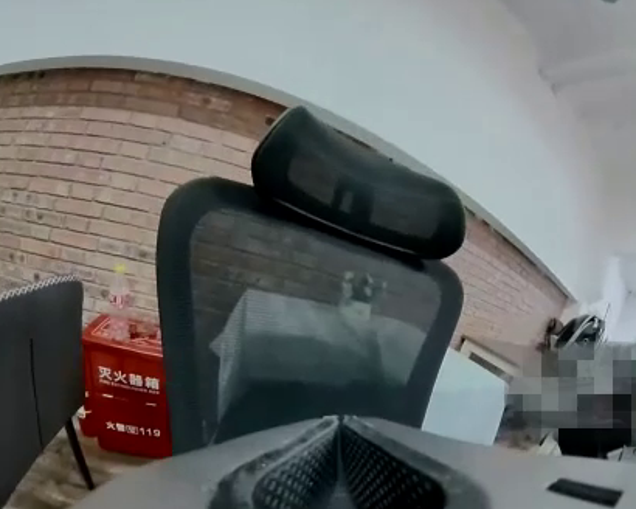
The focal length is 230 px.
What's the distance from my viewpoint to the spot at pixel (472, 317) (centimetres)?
approx. 120.7 cm
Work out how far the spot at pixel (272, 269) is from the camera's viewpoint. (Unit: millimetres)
approx. 297 mm
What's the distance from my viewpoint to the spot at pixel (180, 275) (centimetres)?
approx. 25.0 cm
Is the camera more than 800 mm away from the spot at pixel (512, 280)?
yes
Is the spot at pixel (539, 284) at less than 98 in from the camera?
yes
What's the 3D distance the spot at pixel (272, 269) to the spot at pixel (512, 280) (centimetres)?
approx. 170.2 cm
